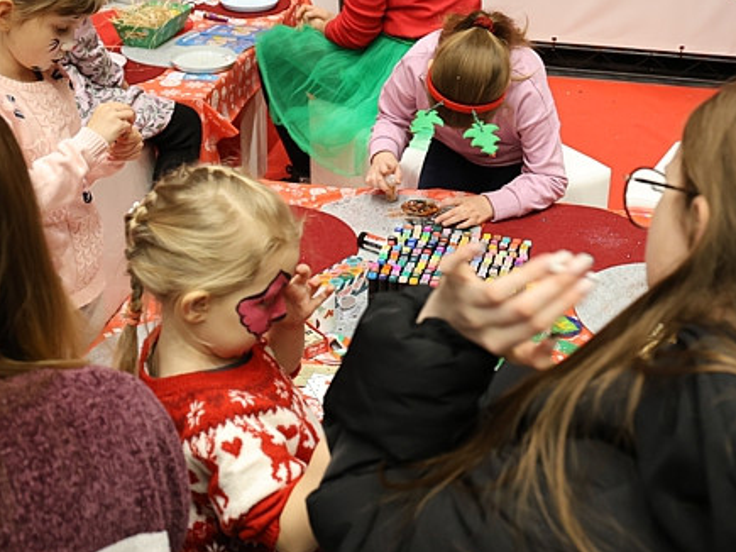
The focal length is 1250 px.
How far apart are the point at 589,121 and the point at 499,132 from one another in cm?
202

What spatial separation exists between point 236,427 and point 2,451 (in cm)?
48

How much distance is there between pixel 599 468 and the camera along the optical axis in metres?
1.09

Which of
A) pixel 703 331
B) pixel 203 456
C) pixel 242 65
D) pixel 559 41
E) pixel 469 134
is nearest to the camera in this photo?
pixel 703 331

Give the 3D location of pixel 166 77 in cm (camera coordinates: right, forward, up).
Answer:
(-59, 371, 59)

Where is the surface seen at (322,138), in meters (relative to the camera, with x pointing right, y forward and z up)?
(-0.14, 3.96, 0.44)

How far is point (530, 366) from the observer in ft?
4.34

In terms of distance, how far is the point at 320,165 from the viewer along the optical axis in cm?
402

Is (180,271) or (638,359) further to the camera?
(180,271)

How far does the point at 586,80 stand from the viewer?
5361 mm

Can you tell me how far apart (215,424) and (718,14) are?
13.8 ft

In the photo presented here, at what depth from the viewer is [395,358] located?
124 centimetres

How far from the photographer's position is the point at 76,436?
1.14 metres

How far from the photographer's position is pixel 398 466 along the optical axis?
4.13ft

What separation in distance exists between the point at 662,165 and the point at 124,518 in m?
0.68

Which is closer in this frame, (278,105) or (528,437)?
(528,437)

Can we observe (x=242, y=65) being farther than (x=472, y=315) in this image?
Yes

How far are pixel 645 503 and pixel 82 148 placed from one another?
173 cm

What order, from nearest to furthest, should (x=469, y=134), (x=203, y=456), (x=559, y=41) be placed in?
(x=203, y=456), (x=469, y=134), (x=559, y=41)

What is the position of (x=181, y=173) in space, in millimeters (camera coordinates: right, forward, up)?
(-256, 1742, 142)

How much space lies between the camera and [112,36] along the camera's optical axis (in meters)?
3.90

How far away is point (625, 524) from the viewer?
1058mm

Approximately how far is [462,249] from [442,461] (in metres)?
0.90
